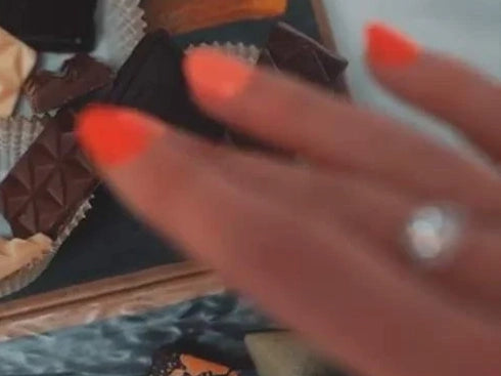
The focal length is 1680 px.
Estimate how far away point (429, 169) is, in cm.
33.8
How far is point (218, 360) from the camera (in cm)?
51.9
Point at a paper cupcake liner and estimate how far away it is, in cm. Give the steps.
Pixel: (233, 50)
Edge pixels: (188, 46), (260, 54)
Size in pixels = sqrt((260 - 188)^2 + (54 - 46)^2) = 72 px
Actual size: about 2.3 cm
Distance from the camera = focal length * actual size / size in pixels = 1680 * 2.3 / 72 = 53.7 cm
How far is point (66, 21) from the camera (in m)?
0.538
